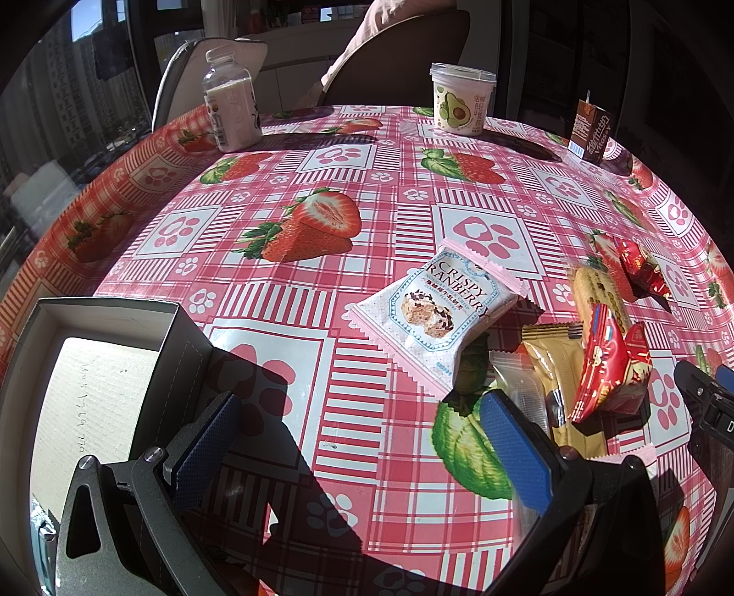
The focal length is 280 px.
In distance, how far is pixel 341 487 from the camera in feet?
0.30

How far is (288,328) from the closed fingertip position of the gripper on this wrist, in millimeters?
45

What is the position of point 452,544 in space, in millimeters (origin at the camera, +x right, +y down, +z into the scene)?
(34, 88, 75)

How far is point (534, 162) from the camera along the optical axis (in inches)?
10.46

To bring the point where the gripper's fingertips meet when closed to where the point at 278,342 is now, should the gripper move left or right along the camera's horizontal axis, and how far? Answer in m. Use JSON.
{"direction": "left", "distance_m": 0.040}

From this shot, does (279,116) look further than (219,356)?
Yes

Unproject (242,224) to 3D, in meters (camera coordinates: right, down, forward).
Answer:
(-0.089, -0.066, 0.192)

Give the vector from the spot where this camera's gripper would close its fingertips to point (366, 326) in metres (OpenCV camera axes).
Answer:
(0.003, -0.028, 0.002)

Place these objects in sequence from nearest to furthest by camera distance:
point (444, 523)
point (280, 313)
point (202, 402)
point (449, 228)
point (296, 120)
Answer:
point (444, 523)
point (202, 402)
point (280, 313)
point (449, 228)
point (296, 120)

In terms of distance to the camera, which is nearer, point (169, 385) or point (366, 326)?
point (169, 385)

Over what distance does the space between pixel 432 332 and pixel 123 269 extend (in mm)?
244

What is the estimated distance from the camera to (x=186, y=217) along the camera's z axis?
21.1cm

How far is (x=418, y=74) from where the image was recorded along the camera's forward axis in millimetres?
390

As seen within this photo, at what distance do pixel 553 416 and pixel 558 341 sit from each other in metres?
0.04

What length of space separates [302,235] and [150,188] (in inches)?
10.53

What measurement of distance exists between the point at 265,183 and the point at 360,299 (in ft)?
0.55

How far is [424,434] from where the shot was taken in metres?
0.10

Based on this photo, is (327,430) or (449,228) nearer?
(327,430)

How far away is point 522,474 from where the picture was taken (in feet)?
0.22

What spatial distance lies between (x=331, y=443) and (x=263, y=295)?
3.39 inches

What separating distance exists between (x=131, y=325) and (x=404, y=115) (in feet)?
1.47

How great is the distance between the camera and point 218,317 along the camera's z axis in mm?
141

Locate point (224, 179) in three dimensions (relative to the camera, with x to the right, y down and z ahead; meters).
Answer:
(-0.145, -0.140, 0.249)

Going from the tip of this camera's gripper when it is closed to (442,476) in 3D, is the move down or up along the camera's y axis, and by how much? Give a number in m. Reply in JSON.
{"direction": "down", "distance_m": 0.029}

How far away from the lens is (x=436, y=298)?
12.2 centimetres

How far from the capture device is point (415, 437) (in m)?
0.10

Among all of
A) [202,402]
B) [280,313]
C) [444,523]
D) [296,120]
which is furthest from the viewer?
[296,120]
